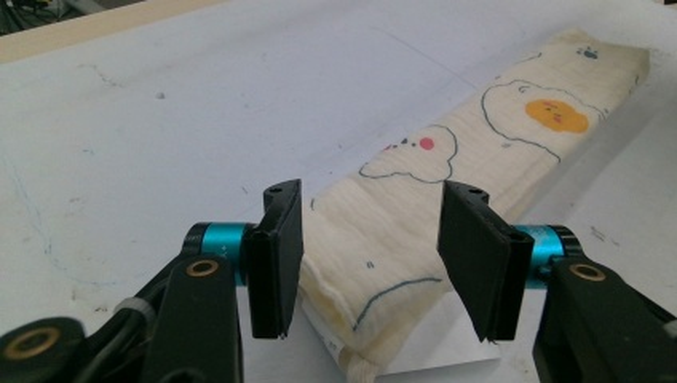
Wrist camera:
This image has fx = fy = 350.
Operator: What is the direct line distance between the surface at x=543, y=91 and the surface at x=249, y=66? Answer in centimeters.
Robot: about 20.7 centimeters
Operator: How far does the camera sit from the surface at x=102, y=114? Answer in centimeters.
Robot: about 22.0 centimeters
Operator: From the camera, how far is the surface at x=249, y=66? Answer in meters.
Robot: about 0.263 meters
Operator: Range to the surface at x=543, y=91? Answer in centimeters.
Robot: about 22.6 centimeters
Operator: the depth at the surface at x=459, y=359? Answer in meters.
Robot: about 0.150 meters
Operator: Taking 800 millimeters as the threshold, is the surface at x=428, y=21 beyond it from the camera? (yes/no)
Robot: no
